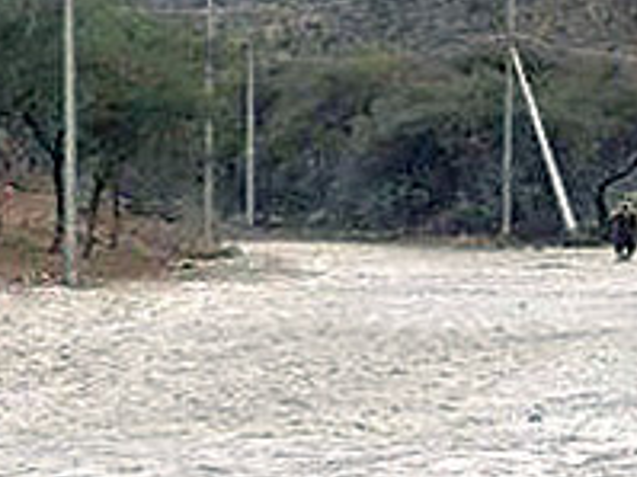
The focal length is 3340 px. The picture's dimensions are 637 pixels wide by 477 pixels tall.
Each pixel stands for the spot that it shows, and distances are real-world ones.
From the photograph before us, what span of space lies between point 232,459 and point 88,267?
40446 mm

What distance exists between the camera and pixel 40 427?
96.4ft

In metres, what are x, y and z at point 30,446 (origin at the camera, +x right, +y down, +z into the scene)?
(-2.35, 1.70, 27.41)

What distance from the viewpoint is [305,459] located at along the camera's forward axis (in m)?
26.1

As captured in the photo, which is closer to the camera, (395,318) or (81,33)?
(395,318)

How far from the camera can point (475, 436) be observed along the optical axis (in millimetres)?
28142

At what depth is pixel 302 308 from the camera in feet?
170

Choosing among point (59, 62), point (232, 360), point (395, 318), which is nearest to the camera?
point (232, 360)

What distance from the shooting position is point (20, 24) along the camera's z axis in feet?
225

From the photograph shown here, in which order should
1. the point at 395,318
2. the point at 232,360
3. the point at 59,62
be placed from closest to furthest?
the point at 232,360, the point at 395,318, the point at 59,62

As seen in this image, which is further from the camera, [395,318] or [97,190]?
[97,190]

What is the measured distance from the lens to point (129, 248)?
74.3 meters

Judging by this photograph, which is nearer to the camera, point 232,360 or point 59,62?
point 232,360

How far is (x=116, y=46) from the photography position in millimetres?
71947

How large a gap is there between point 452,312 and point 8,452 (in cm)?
2447

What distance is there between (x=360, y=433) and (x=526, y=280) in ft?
119

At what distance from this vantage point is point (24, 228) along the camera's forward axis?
73.5 meters

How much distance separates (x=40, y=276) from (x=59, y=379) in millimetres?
25981

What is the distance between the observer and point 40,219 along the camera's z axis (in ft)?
254

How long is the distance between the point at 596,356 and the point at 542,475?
14753 mm

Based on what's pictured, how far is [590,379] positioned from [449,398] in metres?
3.24

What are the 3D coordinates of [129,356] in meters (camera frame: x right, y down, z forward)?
(-2.22, 1.39, 39.46)

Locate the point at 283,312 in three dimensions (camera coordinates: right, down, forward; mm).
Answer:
(-531, 1113, 50601)
